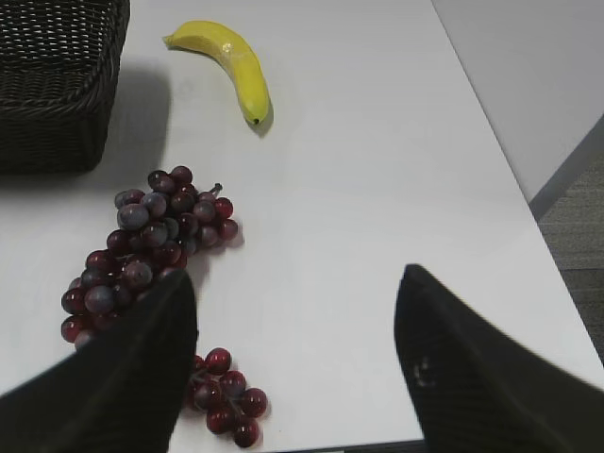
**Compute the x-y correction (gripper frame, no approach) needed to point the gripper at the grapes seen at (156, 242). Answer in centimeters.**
9 cm to the left, then 8 cm down

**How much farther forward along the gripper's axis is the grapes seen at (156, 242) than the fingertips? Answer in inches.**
7 in

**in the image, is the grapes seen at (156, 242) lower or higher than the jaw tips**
higher

